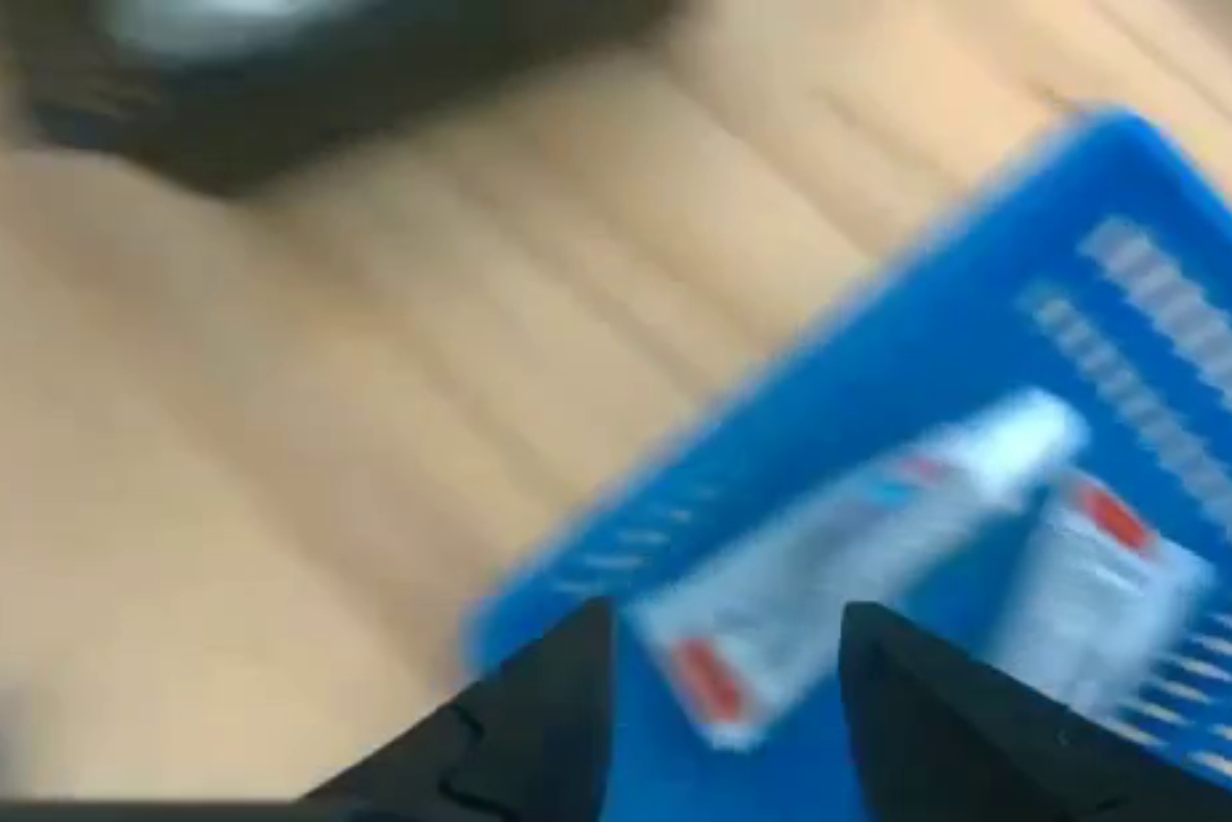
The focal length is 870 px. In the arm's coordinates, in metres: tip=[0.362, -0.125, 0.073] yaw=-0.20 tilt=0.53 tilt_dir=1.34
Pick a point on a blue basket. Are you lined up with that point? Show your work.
Blue basket: pixel (1100, 291)
Spot straight below the gripper: (707, 631)
Error right in the picture ~ 0.082 m
Error up in the picture ~ 0.070 m
Picture right, in the arm's axes = (cos(yaw), sin(yaw)) = (cos(-0.20), sin(-0.20)) = (0.980, -0.199)
Picture up, in the arm's axes = (-sin(yaw), cos(yaw)) = (0.199, 0.980)
Move = error right * picture right + error up * picture up = 0.082 * (0.980, -0.199) + 0.070 * (0.199, 0.980) = (0.094, 0.052) m
Target = tip + move = (0.362, -0.125) + (0.094, 0.052) = (0.456, -0.073) m
Length of the move = sqrt(0.094**2 + 0.052**2) = 0.107 m
Lined up (within 0.02 m)? 0.107 >= 0.02, so no
